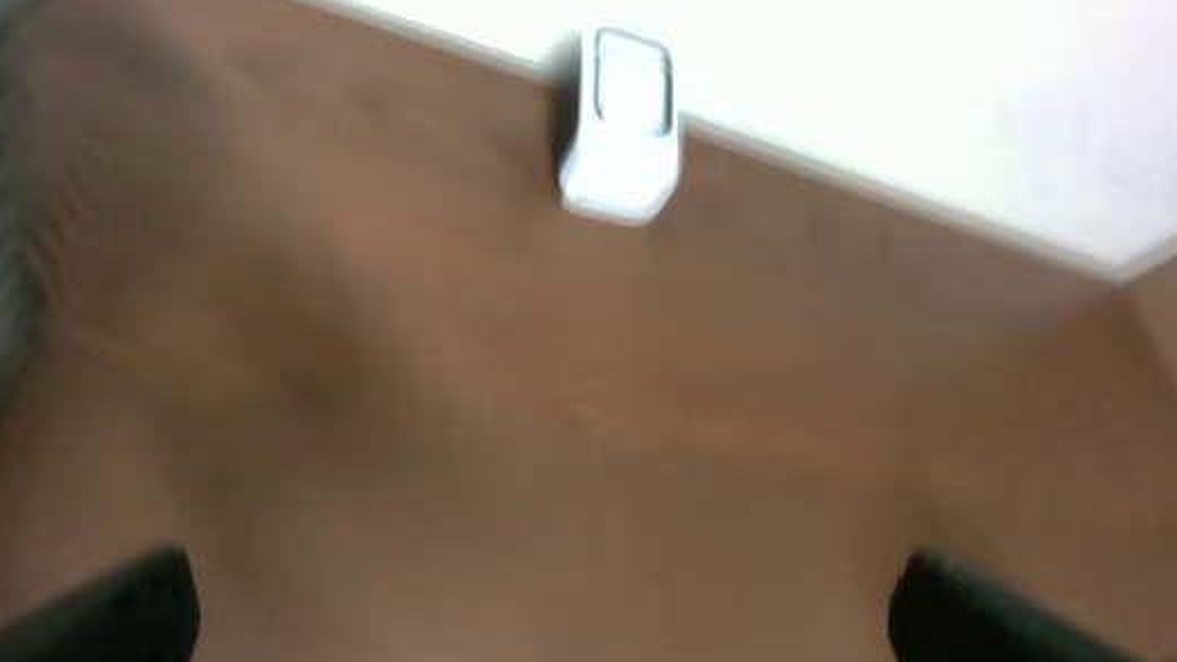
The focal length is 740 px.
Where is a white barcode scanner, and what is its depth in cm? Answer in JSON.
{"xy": [620, 157], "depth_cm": 56.3}
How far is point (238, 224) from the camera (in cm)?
47.4
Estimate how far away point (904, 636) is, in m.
0.09
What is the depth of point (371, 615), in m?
0.40
